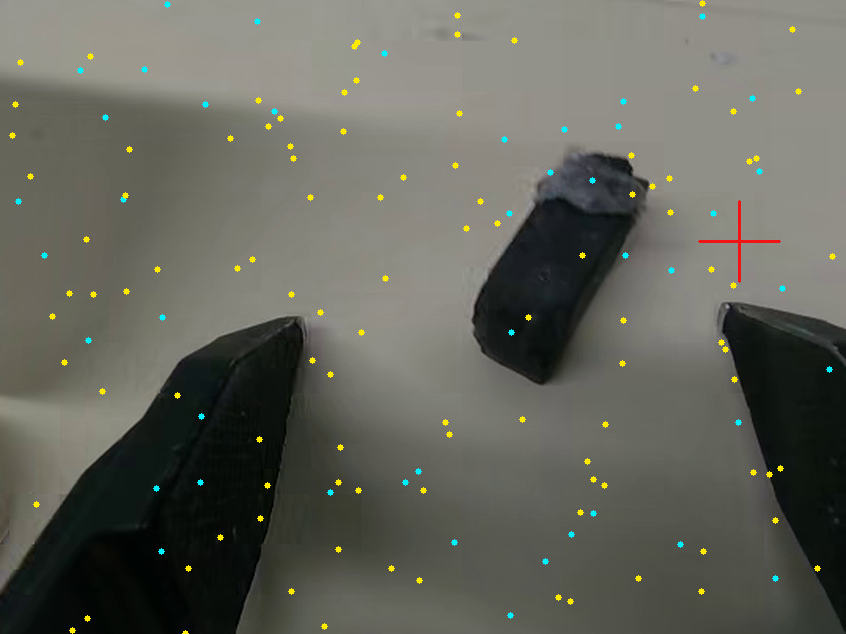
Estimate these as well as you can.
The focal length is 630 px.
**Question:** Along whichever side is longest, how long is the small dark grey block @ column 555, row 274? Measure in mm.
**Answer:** 39

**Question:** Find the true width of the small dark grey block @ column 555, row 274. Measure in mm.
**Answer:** 15

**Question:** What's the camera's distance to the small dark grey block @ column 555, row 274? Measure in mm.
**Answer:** 92

